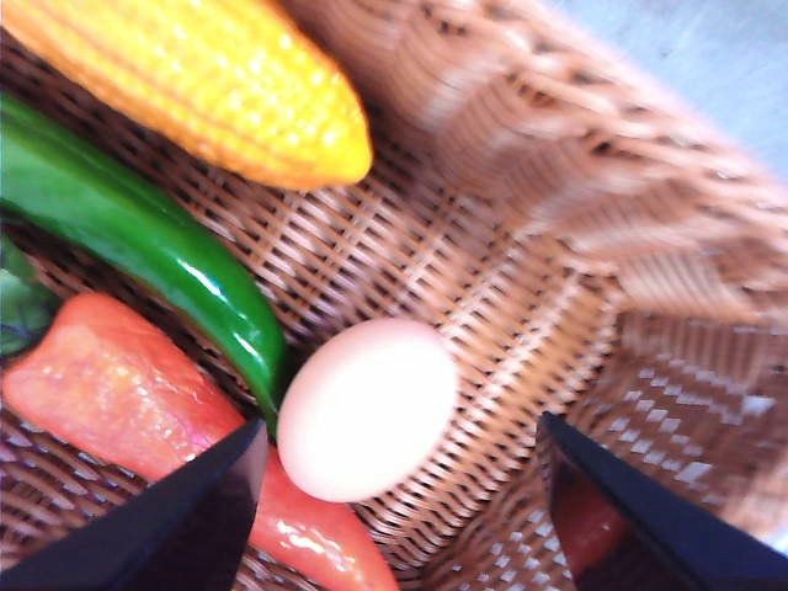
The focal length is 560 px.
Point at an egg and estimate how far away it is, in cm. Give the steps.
Location: (367, 410)
Edges: (295, 481), (440, 336)
Size in the image = sqrt((440 - 295)**2 + (481 - 336)**2) = 205 px
True size ~ 5.8 cm
Distance from the camera = focal length * true size / size in the image = 560 * 5.8 / 205 = 15.8 cm
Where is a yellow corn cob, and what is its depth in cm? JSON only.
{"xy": [211, 79], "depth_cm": 12.6}
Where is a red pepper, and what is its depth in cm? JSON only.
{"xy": [134, 400], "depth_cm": 15.8}
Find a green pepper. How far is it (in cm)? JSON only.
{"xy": [148, 259], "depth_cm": 15.3}
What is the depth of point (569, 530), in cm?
10.6
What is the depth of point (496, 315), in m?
0.181
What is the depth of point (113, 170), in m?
0.155
